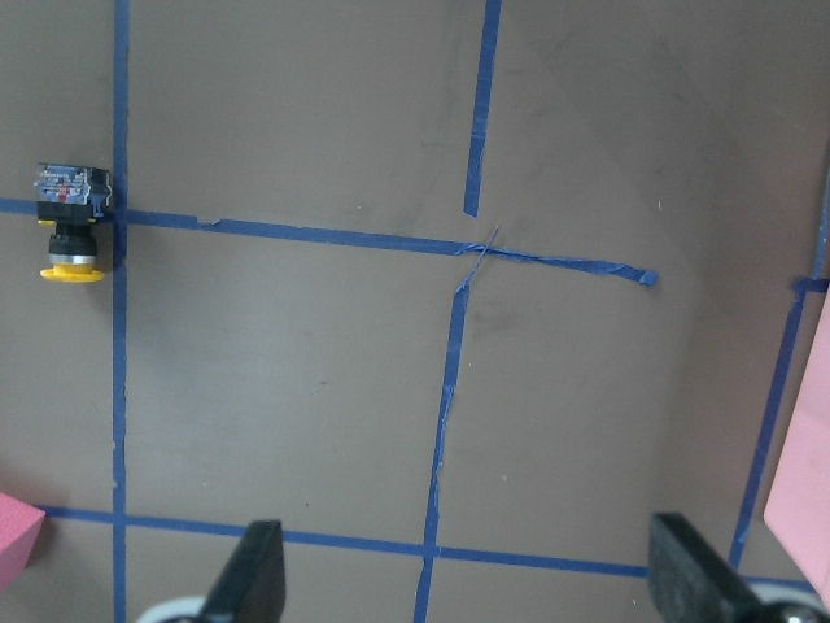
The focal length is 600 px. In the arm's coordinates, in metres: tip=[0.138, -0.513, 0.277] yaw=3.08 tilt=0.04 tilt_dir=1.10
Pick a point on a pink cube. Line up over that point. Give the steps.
Pink cube: at (21, 519)
Going straight down, the gripper lands at: (442, 341)
Gap right in the picture ≈ -0.320 m
Gap up in the picture ≈ -0.129 m
Picture right, in the arm's axes = (cos(yaw), sin(yaw)) = (cos(3.08), sin(3.08)) = (-0.998, 0.062)
Picture up, in the arm's axes = (-sin(yaw), cos(yaw)) = (-0.062, -0.998)
Move = gap right * picture right + gap up * picture up = -0.320 * (-0.998, 0.062) + (-0.129) * (-0.062, -0.998) = (0.327, 0.109) m
New position = tip + move = (0.138, -0.513) + (0.327, 0.109) = (0.465, -0.404) m
Distance to move = sqrt(0.327^2 + 0.109^2) = 0.345 m
Lined up before moving (within 0.02 m)? 0.345 >= 0.02, so no
